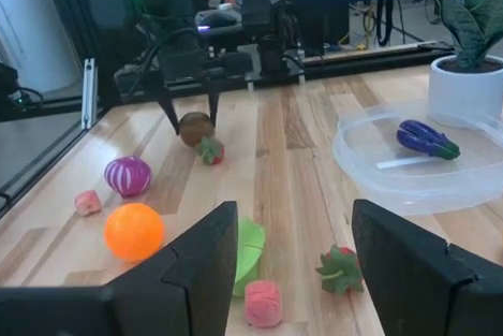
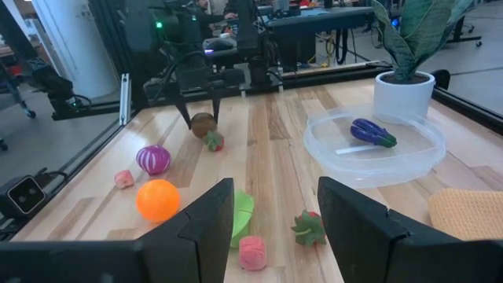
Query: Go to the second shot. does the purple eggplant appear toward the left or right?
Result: right
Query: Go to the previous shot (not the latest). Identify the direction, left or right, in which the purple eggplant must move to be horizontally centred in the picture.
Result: left
